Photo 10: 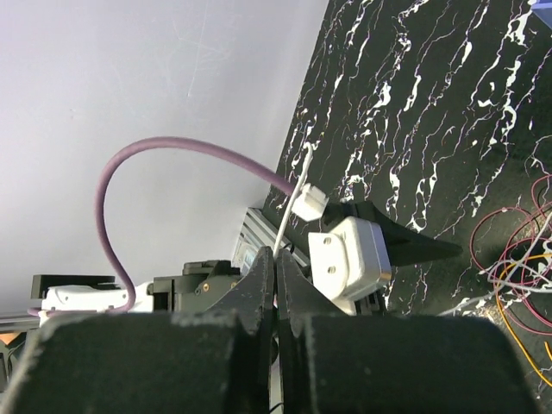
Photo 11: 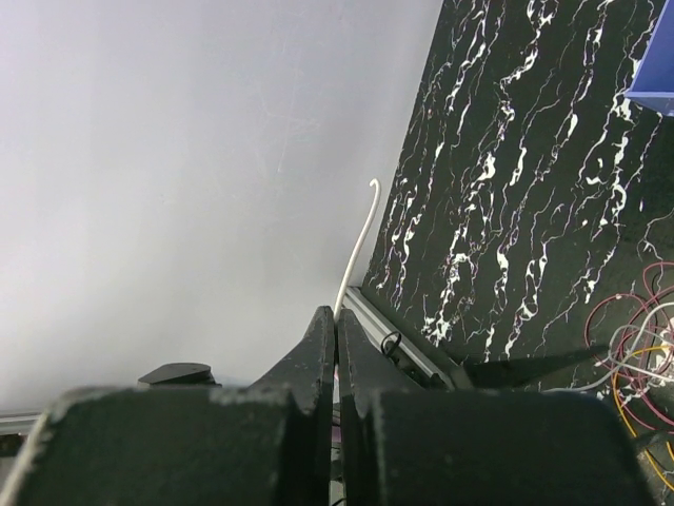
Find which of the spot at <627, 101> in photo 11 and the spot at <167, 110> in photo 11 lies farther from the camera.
the spot at <167, 110> in photo 11
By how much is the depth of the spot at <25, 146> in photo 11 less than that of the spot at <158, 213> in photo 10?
14.5cm
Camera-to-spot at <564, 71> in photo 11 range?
approximately 50.6cm
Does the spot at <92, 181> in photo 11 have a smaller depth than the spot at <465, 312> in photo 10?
no
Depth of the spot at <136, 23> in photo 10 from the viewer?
approximately 59.2cm
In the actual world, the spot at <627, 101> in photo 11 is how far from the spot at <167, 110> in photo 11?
approximately 64.5cm
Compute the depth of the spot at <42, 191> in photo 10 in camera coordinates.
approximately 64.0cm
